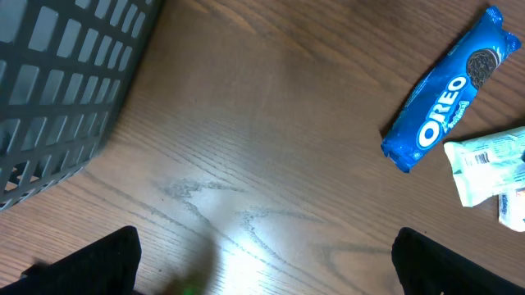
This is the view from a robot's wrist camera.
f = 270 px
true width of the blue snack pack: 5.5 cm
